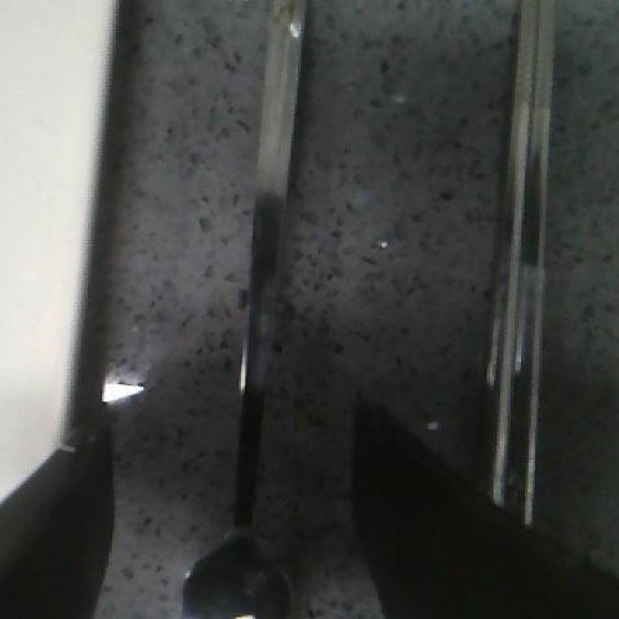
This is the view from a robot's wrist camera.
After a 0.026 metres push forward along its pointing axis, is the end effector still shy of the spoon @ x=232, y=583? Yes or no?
no
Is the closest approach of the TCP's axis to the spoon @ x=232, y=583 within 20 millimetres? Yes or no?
no
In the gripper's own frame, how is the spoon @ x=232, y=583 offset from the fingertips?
0.001 metres left / 0.039 metres down / 0.013 metres forward
